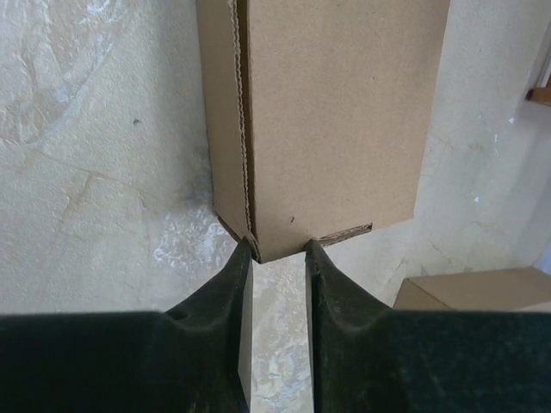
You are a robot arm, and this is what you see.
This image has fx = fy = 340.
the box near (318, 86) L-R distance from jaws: 1.5 cm to the right
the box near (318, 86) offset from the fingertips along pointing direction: 2.9 cm
